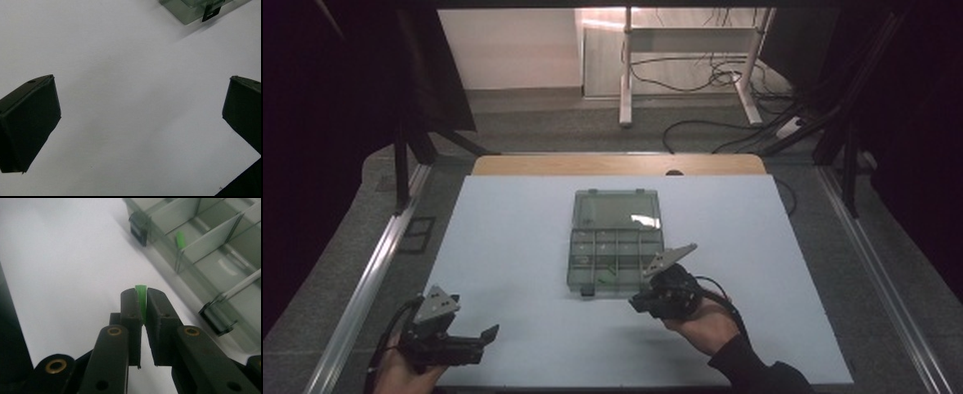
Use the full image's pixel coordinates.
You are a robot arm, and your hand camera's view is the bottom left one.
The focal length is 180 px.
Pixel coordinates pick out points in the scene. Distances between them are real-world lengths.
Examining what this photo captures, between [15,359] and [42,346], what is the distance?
0.116 feet

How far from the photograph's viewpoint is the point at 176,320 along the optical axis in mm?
77

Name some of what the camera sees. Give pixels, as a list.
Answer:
- clear compartmented plastic box [237, 259]

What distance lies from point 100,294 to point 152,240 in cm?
8.0

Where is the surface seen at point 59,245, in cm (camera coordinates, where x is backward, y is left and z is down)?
(-22.7, 9.3, -6.6)

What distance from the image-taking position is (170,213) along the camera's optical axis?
0.588 feet

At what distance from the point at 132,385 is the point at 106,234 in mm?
171

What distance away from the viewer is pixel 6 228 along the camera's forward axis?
25.2 centimetres

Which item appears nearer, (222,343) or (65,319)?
(222,343)

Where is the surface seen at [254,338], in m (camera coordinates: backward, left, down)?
(-0.121, -0.083, 0.028)

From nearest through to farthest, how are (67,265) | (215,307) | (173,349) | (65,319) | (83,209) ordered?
(173,349) < (215,307) < (65,319) < (67,265) < (83,209)

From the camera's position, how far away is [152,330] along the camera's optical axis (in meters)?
0.087

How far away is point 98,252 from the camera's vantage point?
21.3 cm

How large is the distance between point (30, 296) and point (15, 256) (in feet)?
0.226

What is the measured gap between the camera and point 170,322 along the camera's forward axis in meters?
0.077

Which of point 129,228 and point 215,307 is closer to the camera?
point 215,307

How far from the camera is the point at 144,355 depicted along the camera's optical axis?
164 millimetres

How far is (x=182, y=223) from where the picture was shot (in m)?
0.205
